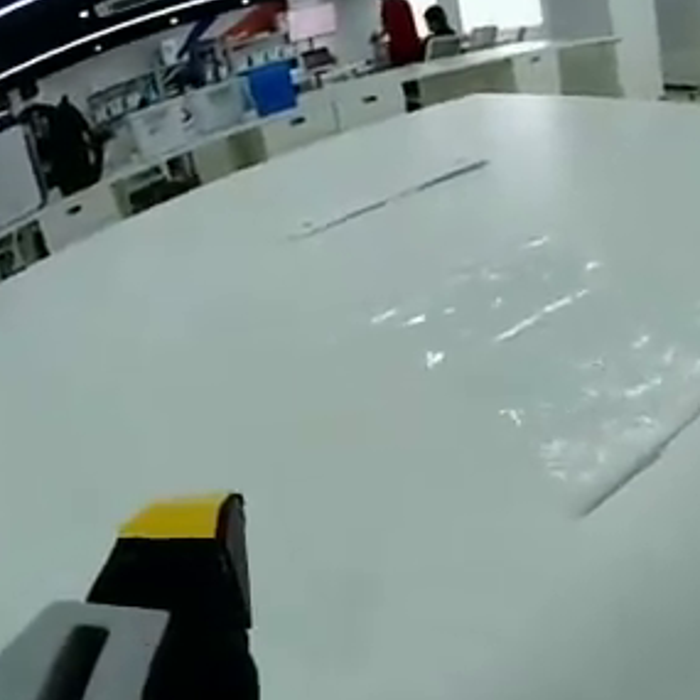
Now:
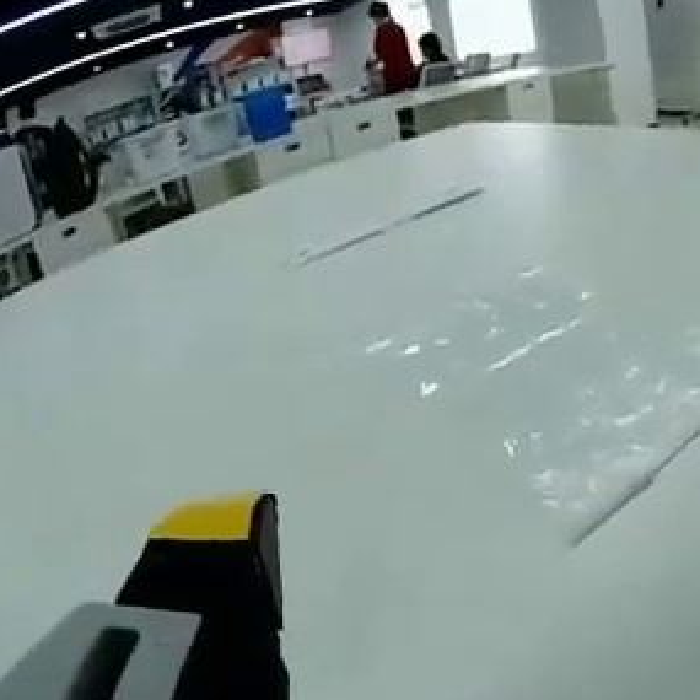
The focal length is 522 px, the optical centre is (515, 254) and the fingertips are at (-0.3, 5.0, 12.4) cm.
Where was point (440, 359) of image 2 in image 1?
[447, 328]
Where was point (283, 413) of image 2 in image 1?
[284, 387]
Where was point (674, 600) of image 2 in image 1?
[683, 575]
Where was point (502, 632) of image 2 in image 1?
[507, 608]
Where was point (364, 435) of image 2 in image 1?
[367, 408]
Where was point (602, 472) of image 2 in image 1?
[610, 442]
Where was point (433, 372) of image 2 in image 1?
[439, 341]
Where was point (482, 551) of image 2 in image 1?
[487, 524]
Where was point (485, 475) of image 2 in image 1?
[488, 447]
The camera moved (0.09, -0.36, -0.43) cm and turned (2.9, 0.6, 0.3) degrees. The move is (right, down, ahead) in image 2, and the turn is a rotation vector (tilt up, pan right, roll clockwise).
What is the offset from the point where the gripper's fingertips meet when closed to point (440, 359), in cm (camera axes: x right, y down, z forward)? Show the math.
Match in image 1: (447, 328)
Lens distortion: small
Corrected for the turn = (447, 328) rotated by (-2.9, -0.6, -0.3) degrees = (441, 356)
Disparity in y = 356 - 359 = -3 px, too small to triangulate
Depth ~ 36.1 cm
Right of the camera ~ -5.3 cm
Down from the camera ~ 7.5 cm
From the fingertips = (right, down, depth) - fingertips = (-5.3, 7.5, 36.1) - (-0.3, 5.0, 12.4) = (-5.0, 2.5, 23.7) cm
Would the fingertips close on that exact spot? no
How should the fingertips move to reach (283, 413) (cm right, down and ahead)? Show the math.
Match in image 1: (284, 387)
Lens distortion: too large to triangulate
Depth ~ 31.9 cm
Right of the camera ~ -15.8 cm
Down from the camera ~ 10.9 cm
From the fingertips = (right, down, depth) - fingertips = (-15.8, 10.9, 31.9) - (-0.3, 5.0, 12.4) = (-15.5, 5.9, 19.5) cm
Would the fingertips close on that exact spot? no
